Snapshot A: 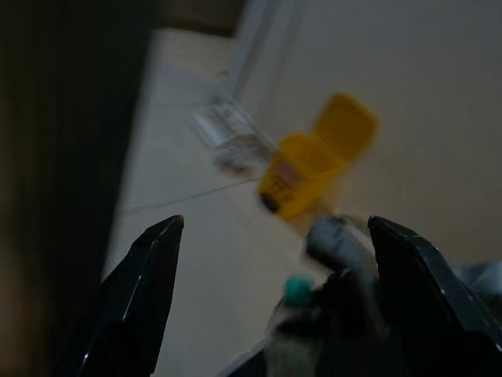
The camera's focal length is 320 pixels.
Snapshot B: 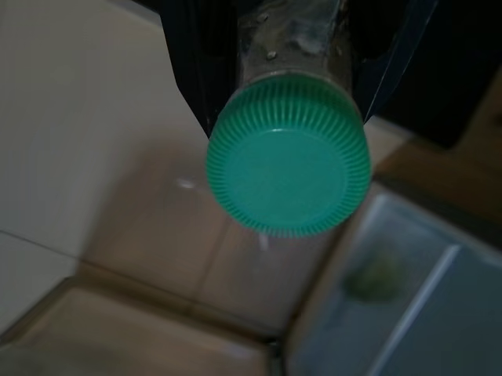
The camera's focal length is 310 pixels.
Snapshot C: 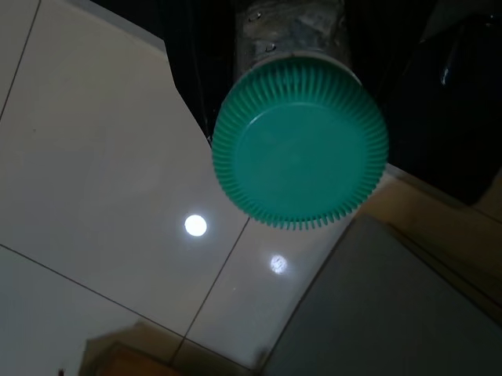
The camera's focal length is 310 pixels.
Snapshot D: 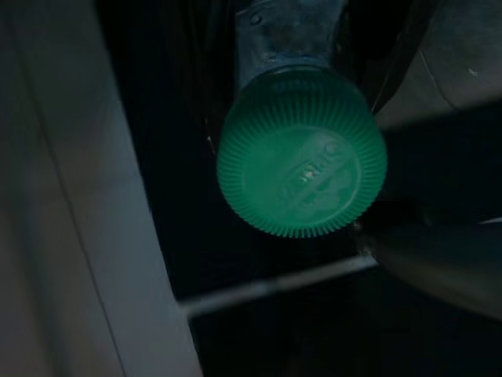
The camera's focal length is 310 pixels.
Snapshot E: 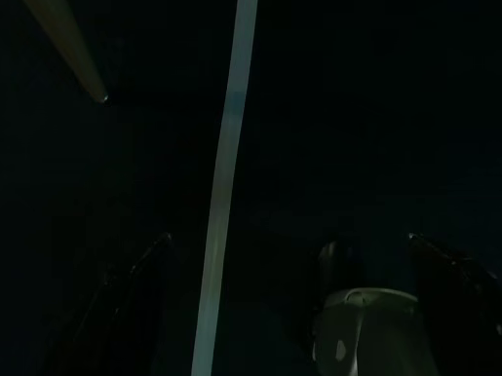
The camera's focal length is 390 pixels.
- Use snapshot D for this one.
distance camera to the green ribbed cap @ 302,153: 6.5cm
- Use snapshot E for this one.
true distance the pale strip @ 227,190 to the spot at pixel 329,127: 18.5cm
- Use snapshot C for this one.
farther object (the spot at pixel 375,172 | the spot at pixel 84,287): the spot at pixel 84,287
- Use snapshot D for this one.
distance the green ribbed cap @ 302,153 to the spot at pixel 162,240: 74.9cm
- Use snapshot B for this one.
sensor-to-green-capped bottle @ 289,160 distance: 6.1cm
